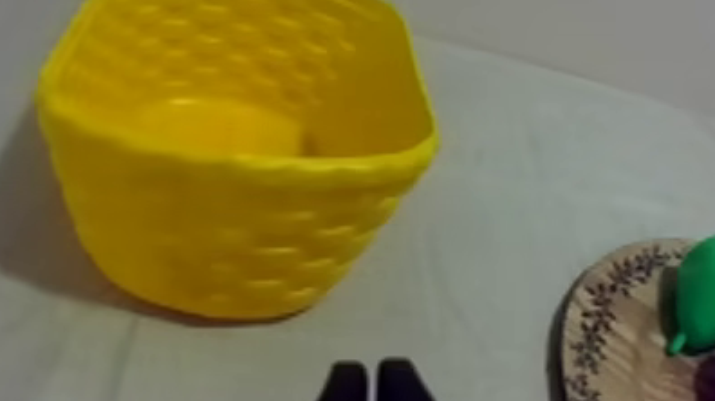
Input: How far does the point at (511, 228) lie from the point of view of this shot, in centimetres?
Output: That's 47.9cm.
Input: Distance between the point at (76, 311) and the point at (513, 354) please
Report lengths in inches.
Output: roughly 9.5in
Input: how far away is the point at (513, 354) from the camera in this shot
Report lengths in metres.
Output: That's 0.386m.
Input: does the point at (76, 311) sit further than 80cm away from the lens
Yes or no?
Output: no
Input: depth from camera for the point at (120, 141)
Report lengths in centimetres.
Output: Around 26.7cm.
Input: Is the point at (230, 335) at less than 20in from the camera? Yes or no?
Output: yes
